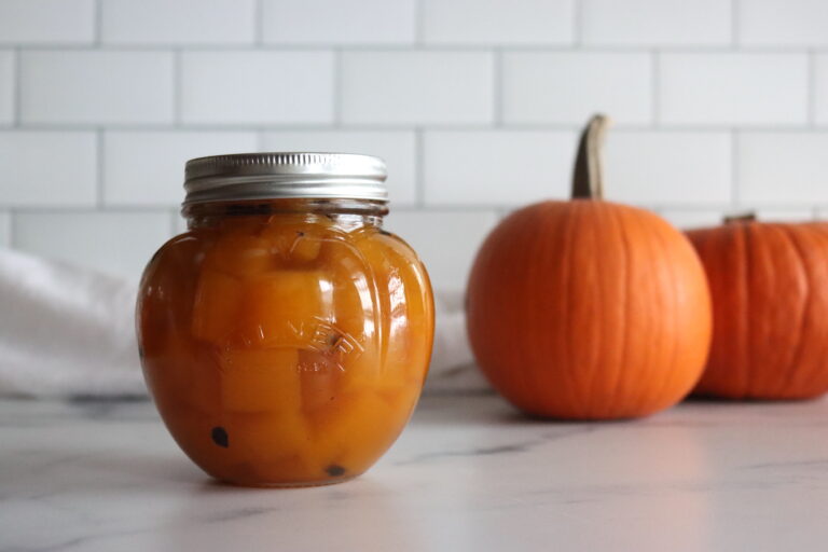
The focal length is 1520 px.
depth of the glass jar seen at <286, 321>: 550 mm.
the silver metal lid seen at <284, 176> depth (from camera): 560 mm.
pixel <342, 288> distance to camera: 555 mm.
